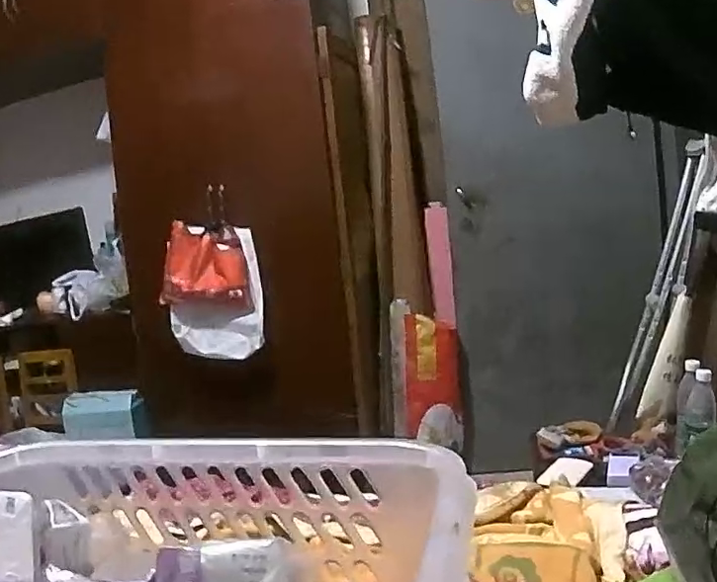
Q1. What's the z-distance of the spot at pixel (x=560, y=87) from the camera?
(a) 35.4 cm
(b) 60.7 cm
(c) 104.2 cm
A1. c

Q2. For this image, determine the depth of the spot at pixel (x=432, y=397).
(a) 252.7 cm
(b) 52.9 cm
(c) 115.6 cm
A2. a

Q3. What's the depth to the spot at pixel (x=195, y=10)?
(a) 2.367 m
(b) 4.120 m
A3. a

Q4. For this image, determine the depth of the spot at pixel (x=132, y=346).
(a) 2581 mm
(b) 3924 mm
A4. a

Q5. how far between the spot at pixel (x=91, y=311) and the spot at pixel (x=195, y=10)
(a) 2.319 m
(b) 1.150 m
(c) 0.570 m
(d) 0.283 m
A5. b

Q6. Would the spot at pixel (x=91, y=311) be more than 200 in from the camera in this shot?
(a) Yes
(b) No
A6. b

